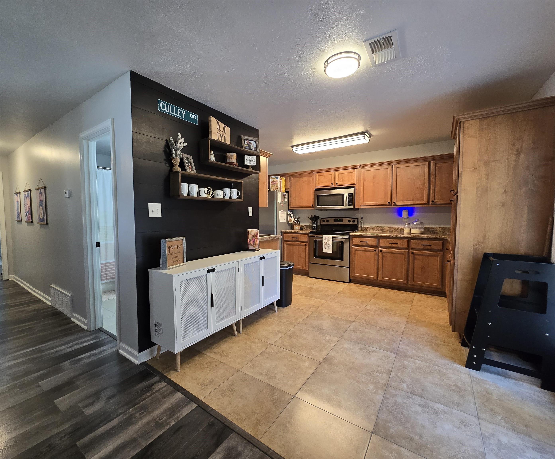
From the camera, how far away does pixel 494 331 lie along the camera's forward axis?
1994 millimetres

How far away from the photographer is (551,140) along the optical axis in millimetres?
2084

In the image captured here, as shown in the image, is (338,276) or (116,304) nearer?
(116,304)

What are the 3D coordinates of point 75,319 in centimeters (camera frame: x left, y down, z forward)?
(250, 112, 295)

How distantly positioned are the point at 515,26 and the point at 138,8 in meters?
2.38

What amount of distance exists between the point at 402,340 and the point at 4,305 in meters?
5.37

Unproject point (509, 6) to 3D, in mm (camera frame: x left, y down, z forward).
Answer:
(-1373, -1316, 1410)

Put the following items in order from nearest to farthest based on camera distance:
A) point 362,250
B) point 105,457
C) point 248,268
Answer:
point 105,457
point 248,268
point 362,250

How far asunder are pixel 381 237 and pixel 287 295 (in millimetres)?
2049

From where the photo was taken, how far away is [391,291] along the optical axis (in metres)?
4.17

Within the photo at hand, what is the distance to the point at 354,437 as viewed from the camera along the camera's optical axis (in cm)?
141

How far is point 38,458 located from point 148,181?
1875 mm

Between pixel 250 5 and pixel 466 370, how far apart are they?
3.15m

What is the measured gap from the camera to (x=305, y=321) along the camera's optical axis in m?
2.96

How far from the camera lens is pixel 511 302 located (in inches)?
84.8

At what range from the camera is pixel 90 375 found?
1969 mm

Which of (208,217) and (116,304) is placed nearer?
(116,304)

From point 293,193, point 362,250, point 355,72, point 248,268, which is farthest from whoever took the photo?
point 293,193

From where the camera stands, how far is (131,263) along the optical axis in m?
2.11

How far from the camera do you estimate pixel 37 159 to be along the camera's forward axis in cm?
354

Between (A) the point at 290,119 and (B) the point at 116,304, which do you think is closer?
(B) the point at 116,304

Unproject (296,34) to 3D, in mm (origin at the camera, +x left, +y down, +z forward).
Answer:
(-129, -1339, 1639)

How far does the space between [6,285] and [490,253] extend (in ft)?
24.2
